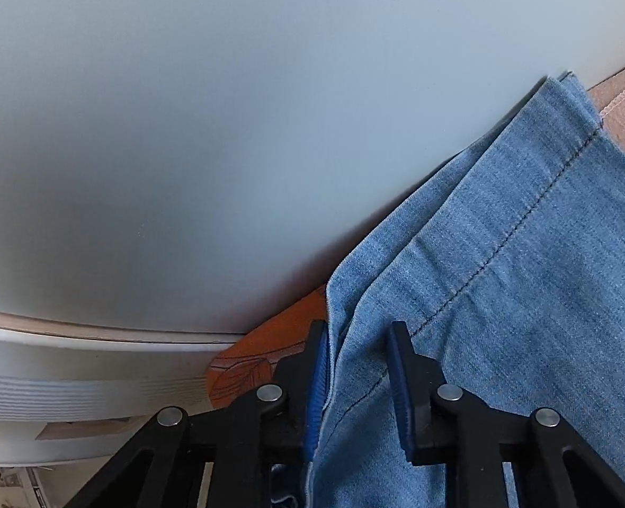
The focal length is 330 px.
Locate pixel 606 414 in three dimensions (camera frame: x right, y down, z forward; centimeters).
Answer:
(10.8, 6.3, 7.4)

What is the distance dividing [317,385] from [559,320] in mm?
94

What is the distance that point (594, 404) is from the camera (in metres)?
0.078

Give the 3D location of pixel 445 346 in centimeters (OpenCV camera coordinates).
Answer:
(5.0, 3.6, 11.5)

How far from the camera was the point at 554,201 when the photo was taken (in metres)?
0.109

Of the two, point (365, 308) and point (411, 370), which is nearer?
point (411, 370)

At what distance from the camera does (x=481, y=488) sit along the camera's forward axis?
0.137ft

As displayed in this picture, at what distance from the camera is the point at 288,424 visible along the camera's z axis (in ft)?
0.224

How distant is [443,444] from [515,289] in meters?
0.078

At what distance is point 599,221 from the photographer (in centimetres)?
9.7

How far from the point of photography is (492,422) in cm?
5.8

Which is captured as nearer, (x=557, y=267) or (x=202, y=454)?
(x=202, y=454)

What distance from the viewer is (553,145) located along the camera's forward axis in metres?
0.107

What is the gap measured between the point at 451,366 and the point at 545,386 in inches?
1.56

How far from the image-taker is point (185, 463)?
0.059 m

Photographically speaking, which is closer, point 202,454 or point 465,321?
point 202,454

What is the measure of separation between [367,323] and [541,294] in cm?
7.1

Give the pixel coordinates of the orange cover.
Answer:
[267, 364]
